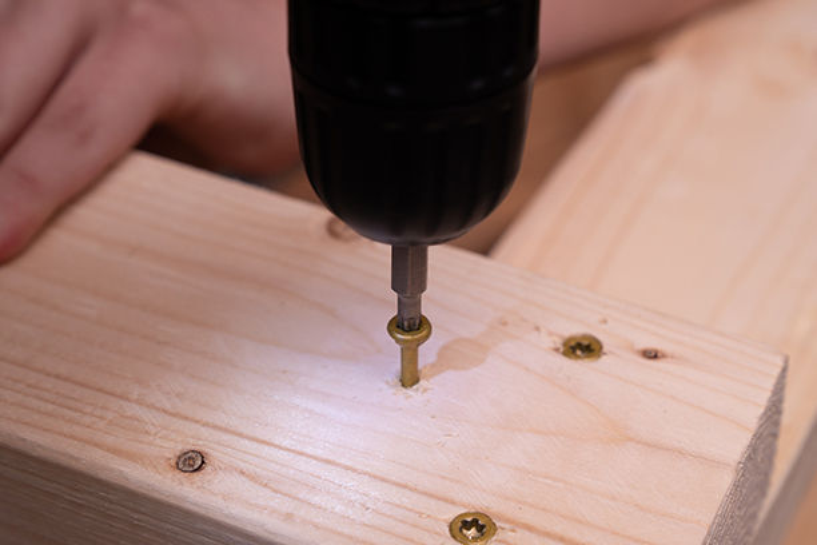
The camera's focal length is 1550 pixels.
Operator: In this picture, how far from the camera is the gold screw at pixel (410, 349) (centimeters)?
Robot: It's 29.7 centimeters away.
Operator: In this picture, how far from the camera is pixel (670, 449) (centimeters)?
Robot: It's 29.2 centimeters away.
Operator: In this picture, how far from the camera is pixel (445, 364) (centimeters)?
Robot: It's 30.9 centimeters away.
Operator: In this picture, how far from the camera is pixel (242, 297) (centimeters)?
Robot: It's 32.3 centimeters away.
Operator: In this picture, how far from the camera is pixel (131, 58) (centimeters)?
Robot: It's 37.5 centimeters away.
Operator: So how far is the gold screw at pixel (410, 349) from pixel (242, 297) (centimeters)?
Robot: 4.5 centimeters or so.
